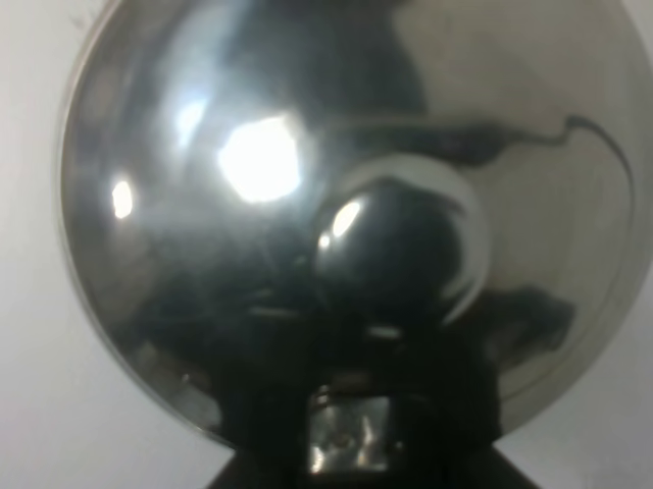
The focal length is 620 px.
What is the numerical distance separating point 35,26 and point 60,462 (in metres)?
0.131

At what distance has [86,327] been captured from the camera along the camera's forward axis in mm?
190

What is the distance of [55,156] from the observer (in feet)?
0.592

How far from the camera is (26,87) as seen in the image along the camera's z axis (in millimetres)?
177

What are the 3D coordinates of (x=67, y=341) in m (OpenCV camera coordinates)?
(-0.079, 0.029, 0.190)

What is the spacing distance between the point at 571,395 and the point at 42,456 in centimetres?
17.5

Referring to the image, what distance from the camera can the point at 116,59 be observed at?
17.2 cm

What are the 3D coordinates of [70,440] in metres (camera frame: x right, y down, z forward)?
(-0.080, 0.061, 0.196)

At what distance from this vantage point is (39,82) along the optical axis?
0.177 m

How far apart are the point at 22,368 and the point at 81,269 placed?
1.51 inches

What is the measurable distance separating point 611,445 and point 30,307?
199mm

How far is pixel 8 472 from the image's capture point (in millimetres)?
194

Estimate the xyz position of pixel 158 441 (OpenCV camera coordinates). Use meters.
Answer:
(-0.054, 0.063, 0.200)

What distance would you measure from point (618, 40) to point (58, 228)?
178 mm

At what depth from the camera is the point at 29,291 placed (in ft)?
0.610

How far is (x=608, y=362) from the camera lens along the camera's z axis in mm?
217

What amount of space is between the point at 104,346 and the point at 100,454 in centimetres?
3.9

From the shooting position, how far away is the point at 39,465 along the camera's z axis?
0.642ft
